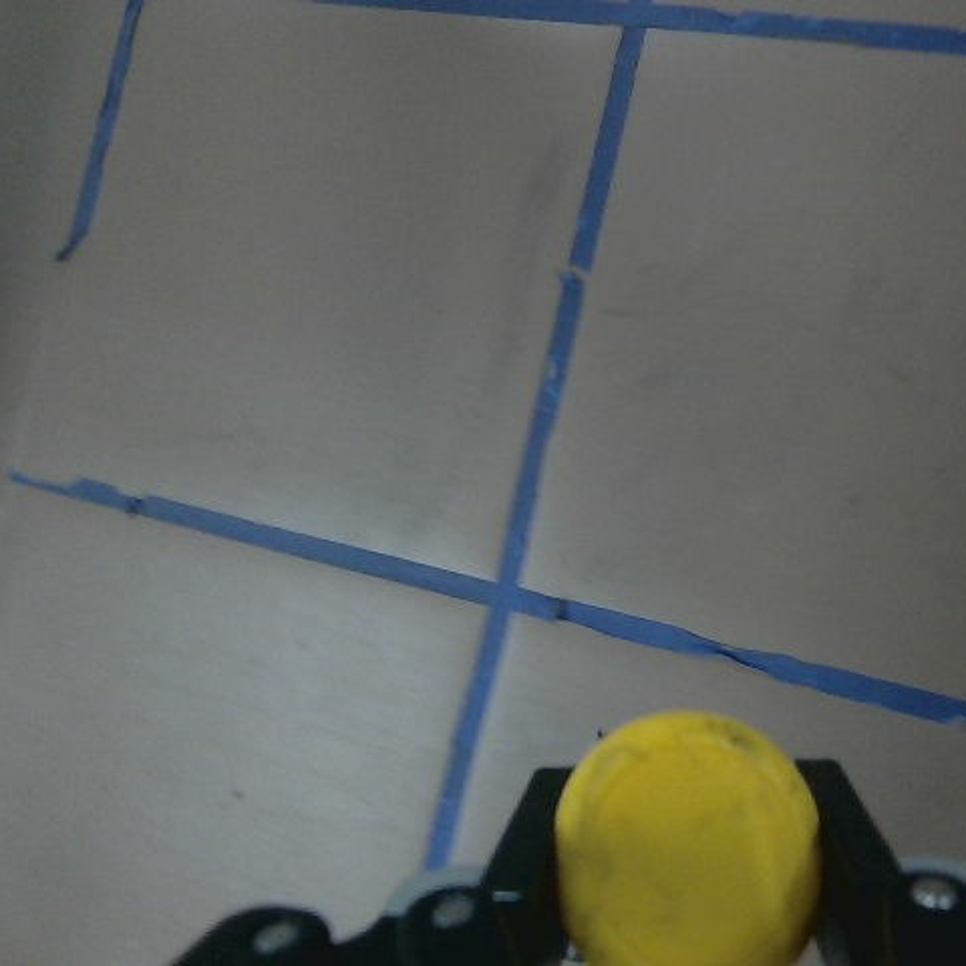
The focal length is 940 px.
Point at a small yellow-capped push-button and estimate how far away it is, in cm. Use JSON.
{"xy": [685, 824], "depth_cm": 12.9}
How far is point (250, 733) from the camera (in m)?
0.398
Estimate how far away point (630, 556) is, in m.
0.361
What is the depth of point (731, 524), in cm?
35.2
